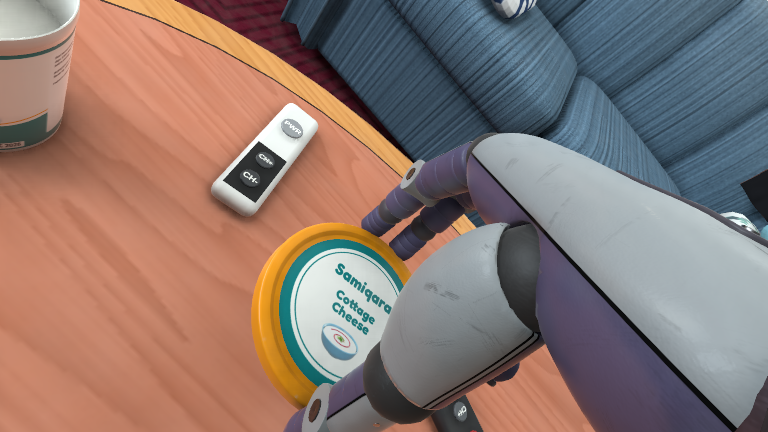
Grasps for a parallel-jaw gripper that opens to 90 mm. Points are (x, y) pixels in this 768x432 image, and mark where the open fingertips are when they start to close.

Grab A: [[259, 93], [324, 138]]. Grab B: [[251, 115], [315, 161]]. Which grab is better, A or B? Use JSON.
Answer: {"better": "B", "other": "off_balance"}

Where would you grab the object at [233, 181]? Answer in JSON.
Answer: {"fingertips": [[241, 136], [296, 177]]}

